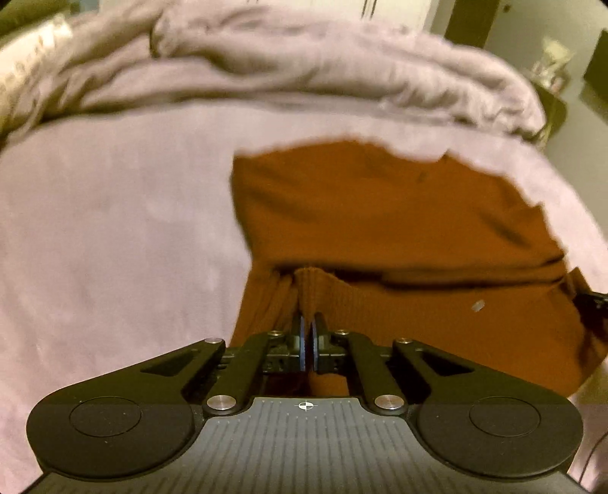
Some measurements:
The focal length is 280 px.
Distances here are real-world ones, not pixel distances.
Operator: How distant is the point at 275,30 from the point at 290,103?
Robot: about 36.3cm
Operator: Give me the range from the camera to the point at 197,157.
Robot: about 34.4cm
Operator: The point at 360,15 is less than 70cm from camera, true? Answer yes or no.
Robot: no
Operator: Relative to the camera, is the point at 146,84 nearer than the point at 275,30? Answer yes or no.
Robot: yes
Operator: please estimate depth for the point at 227,182
Robot: about 31.8cm
Operator: Estimate the camera's range to the point at 146,187.
Robot: about 29.7cm
